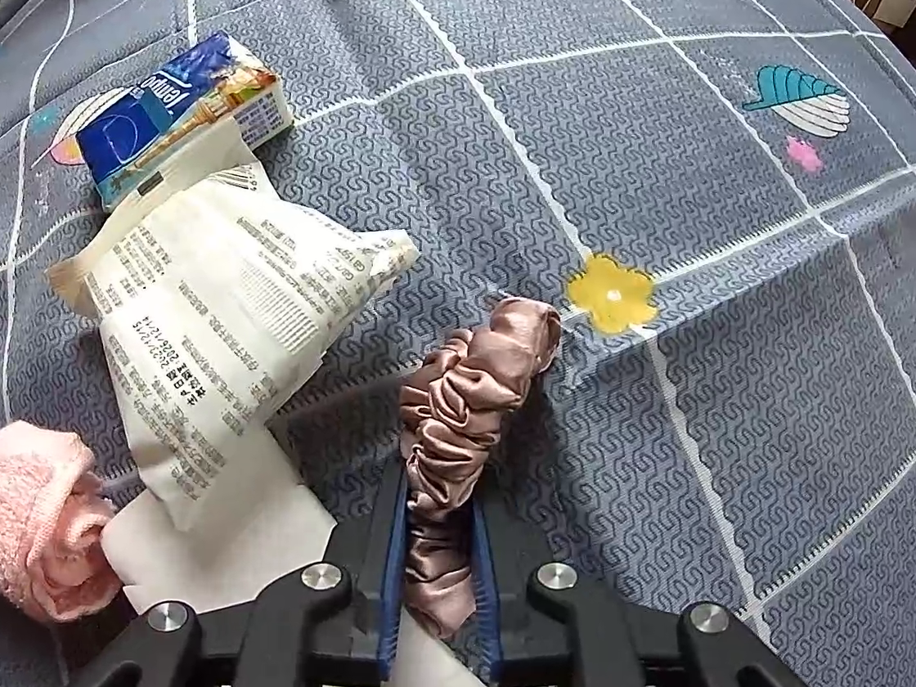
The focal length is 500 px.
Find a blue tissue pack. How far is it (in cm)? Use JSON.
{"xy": [179, 118], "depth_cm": 14.0}
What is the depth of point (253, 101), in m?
0.15
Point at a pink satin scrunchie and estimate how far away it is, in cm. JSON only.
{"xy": [465, 405], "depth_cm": 10.9}
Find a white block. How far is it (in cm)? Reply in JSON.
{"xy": [223, 541], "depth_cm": 10.1}
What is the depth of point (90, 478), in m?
0.11
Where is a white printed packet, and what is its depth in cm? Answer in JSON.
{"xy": [228, 323], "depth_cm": 10.5}
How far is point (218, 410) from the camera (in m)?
0.10
